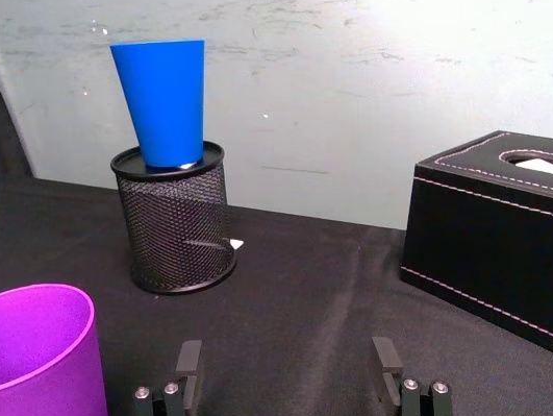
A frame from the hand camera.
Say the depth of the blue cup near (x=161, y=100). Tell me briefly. Looks like 26.6cm.
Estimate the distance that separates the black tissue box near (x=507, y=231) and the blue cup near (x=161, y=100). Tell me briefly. Close to 23.0cm.
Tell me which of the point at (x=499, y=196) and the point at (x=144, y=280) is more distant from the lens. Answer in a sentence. The point at (x=144, y=280) is further.
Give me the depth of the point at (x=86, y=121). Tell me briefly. Approximately 87.2cm.
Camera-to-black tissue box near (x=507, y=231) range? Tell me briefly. Roughly 25.1cm.
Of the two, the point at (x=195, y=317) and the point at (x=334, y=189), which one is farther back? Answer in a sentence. It's the point at (x=334, y=189).
